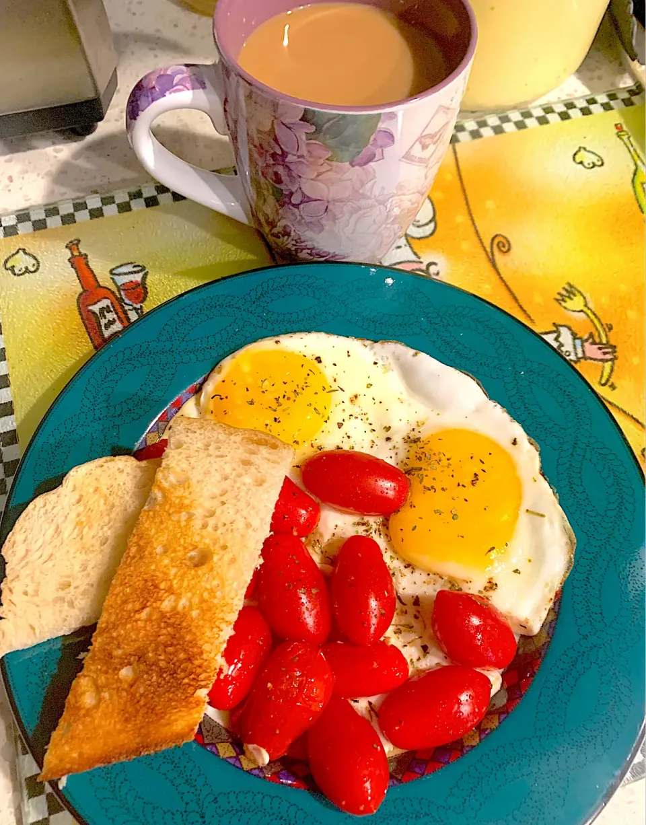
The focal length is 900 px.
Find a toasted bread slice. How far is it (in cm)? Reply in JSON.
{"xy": [172, 597], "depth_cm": 30.9}
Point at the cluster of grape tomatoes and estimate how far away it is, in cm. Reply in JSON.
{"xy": [348, 642], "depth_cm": 31.8}
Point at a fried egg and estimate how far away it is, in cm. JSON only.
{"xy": [439, 455], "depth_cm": 34.5}
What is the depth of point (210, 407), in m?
0.352
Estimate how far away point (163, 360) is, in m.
0.360
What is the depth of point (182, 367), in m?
0.359
